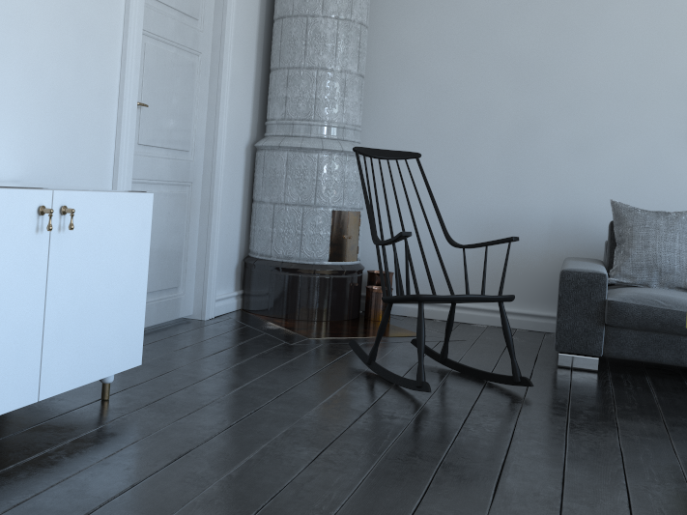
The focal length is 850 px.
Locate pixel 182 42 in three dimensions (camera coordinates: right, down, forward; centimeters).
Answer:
(-85, -113, 437)

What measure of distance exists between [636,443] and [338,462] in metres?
1.11

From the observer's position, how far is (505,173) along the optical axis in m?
5.38

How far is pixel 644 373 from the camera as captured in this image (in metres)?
4.28

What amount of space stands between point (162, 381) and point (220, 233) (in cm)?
176

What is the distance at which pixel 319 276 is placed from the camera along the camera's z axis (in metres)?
5.07

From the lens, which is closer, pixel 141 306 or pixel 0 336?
pixel 0 336

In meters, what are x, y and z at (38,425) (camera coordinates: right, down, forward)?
(-0.94, 0.52, 2.64)

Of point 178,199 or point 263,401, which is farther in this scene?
point 178,199

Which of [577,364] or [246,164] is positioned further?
[246,164]

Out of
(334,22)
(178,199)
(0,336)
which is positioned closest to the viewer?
(0,336)

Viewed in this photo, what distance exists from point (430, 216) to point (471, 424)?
8.54 feet

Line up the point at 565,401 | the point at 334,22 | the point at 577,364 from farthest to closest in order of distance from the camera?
1. the point at 334,22
2. the point at 577,364
3. the point at 565,401

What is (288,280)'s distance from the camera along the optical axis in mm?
5066

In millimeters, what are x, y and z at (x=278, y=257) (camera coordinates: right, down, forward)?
(-389, -3, 5106)

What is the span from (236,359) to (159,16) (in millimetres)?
1727

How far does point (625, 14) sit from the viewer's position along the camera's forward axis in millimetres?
5128

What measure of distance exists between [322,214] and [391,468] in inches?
107

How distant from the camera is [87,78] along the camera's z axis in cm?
349

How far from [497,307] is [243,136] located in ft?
6.28

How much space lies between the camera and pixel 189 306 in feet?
15.7

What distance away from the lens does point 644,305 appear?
409cm

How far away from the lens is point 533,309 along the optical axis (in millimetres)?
5386
